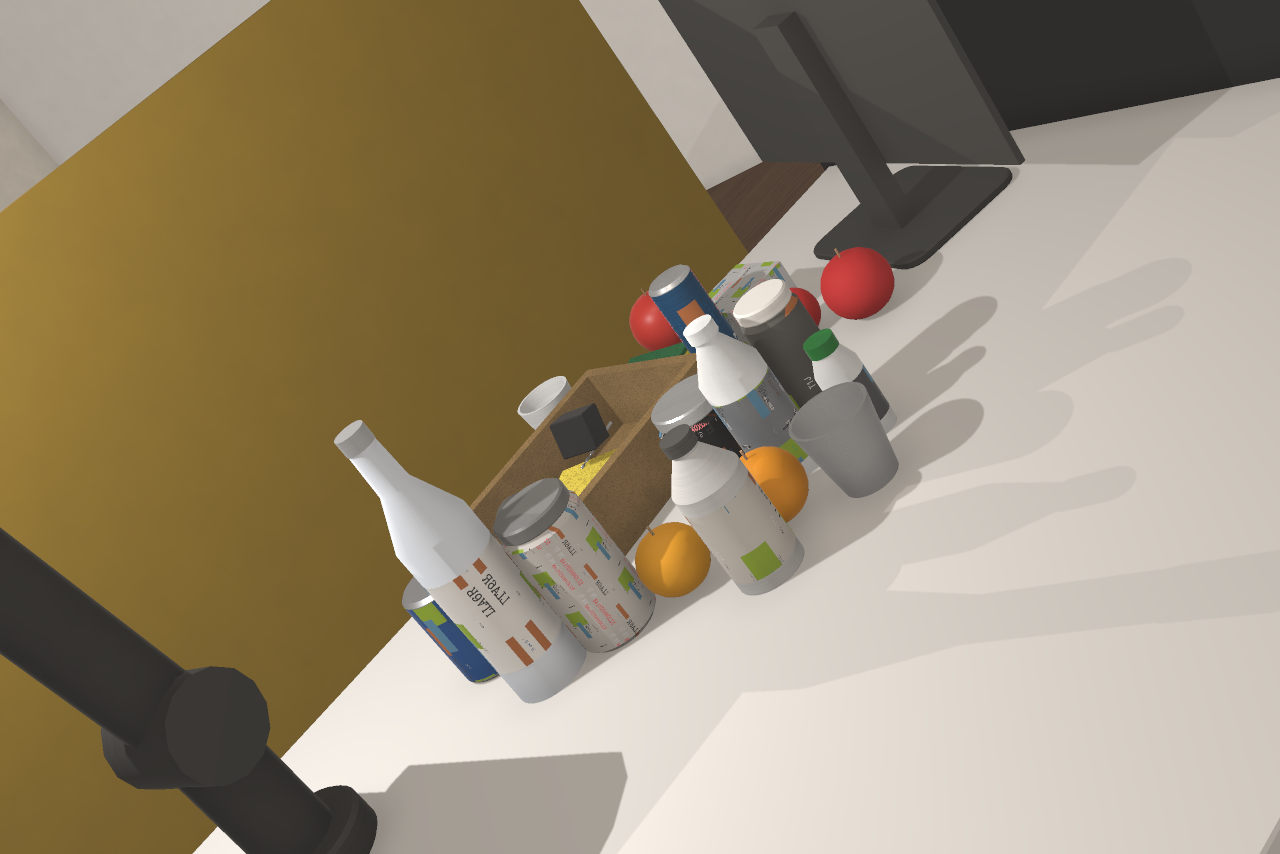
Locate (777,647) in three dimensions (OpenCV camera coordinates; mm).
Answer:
(111, 177, 1217)

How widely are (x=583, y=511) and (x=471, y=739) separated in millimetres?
244

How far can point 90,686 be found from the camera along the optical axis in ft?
3.985

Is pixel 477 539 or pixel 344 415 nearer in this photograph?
pixel 477 539

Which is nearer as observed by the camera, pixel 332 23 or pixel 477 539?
pixel 477 539

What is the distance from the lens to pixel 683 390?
1.461 metres

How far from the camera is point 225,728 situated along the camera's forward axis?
126.3 cm

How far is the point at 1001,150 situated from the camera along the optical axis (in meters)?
1.469

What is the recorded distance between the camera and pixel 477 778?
1.327 metres

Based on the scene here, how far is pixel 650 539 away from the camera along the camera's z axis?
1.345 m

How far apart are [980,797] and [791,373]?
0.528 metres

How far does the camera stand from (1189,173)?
1428 millimetres

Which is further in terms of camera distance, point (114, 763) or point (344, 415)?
point (344, 415)

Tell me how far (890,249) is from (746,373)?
0.384 metres

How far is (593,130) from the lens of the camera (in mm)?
2154

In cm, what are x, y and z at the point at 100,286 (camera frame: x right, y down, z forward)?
(-63.1, -16.4, 176.8)

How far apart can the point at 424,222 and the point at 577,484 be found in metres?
0.574
